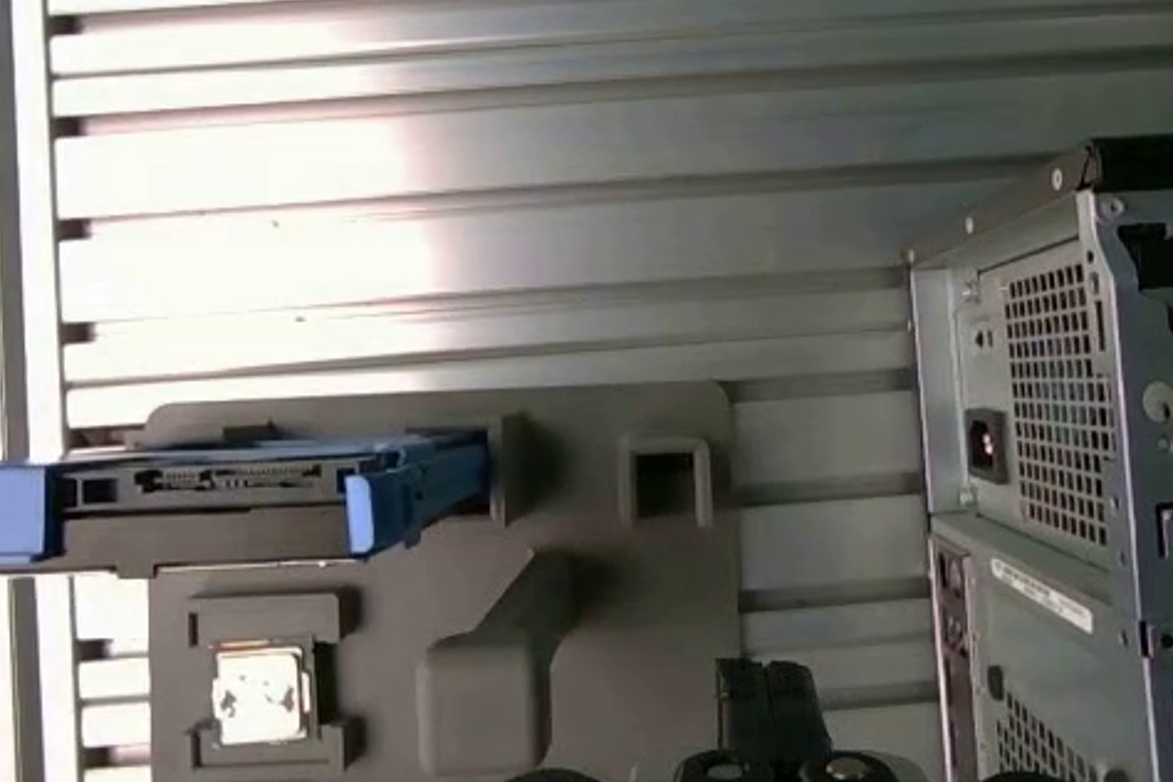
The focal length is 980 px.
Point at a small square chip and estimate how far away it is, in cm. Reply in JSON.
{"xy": [261, 696], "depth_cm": 34.6}
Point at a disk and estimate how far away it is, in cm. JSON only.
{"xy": [236, 493], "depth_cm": 21.6}
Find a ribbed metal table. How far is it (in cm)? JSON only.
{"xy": [657, 25], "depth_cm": 37.9}
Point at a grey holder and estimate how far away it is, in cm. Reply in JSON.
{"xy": [617, 595], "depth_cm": 36.5}
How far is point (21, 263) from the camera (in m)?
0.371
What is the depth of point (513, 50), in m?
0.378
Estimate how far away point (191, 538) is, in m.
0.215
